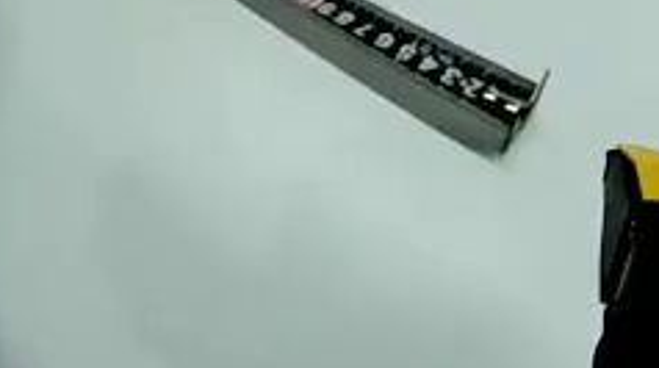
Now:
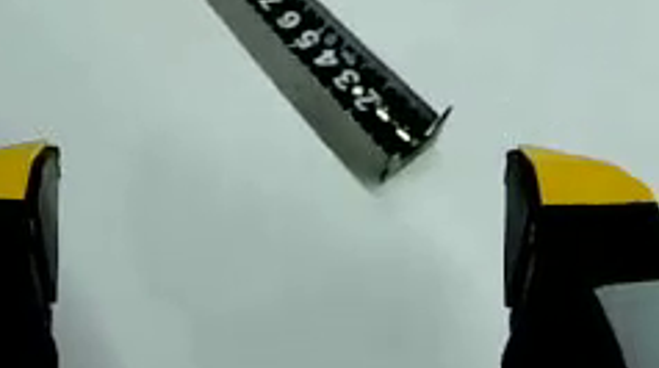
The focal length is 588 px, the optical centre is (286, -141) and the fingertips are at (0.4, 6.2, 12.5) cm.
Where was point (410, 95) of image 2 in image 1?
[508, 75]
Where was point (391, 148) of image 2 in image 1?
[510, 119]
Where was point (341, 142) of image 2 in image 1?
[459, 129]
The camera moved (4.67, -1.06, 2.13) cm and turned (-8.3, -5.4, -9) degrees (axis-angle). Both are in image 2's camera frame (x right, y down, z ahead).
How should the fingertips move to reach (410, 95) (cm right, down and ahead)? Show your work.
Same point in image 1: (508, 75)
Lens distortion: too large to triangulate
Depth by eye ≈ 16.8 cm
Right of the camera ≈ 3.8 cm
Down from the camera ≈ 7.3 cm
Offset = (right, down, depth) − fingertips = (3.8, 7.3, 16.8) − (0.4, 6.2, 12.5) = (3.4, 1.1, 4.3) cm
Between the fingers? no
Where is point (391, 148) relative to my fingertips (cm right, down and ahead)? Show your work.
Same point in image 1: (510, 119)
Lens distortion: too large to triangulate
Depth by eye ≈ 15.5 cm
Right of the camera ≈ 3.1 cm
Down from the camera ≈ 8.4 cm
Offset = (right, down, depth) − fingertips = (3.1, 8.4, 15.5) − (0.4, 6.2, 12.5) = (2.7, 2.2, 3.0) cm
Between the fingers? no
